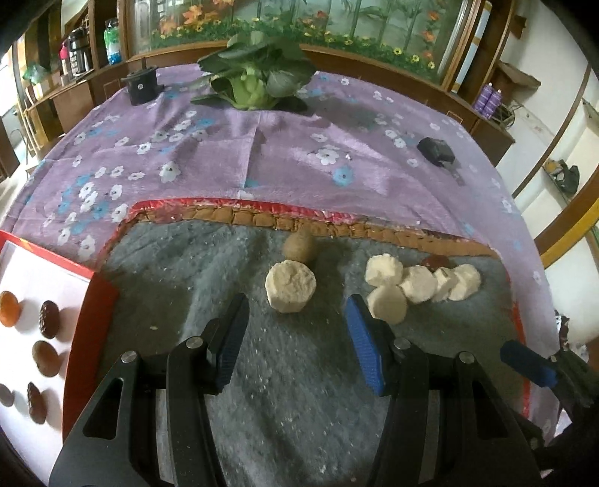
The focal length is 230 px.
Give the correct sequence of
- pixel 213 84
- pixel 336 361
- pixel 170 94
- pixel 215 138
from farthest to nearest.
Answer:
pixel 170 94
pixel 213 84
pixel 215 138
pixel 336 361

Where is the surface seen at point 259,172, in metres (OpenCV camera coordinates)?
(-0.035, -0.067, 0.206)

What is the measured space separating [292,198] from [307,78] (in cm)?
16.7

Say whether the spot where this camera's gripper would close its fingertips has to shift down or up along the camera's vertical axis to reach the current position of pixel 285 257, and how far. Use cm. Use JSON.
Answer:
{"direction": "up", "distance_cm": 2.6}

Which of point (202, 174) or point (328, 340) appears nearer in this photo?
point (328, 340)

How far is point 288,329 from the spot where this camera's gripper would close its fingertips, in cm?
1.7

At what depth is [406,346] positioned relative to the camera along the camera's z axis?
2.89 inches

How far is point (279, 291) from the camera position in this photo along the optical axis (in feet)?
0.423

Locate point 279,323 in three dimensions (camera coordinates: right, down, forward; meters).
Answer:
(-0.010, 0.048, 0.134)

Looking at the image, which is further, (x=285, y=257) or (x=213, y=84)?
(x=213, y=84)

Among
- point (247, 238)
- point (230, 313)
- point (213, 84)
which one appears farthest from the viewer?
point (213, 84)

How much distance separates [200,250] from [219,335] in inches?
3.26

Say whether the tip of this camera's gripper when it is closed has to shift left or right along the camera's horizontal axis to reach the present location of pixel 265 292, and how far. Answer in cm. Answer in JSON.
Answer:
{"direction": "left", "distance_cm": 1.9}

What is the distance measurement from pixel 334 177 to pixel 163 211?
15.8 centimetres

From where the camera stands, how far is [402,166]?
10.22 inches

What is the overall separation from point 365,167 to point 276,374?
199 millimetres

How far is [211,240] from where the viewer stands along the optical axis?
0.153 metres

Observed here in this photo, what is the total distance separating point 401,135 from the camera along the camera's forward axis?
31.1cm

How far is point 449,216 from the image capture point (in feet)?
0.668

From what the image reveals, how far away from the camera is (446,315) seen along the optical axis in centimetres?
15.2

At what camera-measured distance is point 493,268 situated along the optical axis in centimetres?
17.5

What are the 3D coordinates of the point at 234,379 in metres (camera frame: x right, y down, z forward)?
(-0.035, 0.076, 0.112)

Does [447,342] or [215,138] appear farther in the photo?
[215,138]

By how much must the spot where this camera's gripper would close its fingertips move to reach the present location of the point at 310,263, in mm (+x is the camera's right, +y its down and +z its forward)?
(9, -23, 18)

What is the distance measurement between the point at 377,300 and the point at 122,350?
0.167 m

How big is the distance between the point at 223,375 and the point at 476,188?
1.296 ft

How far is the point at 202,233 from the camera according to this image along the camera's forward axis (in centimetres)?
15.4
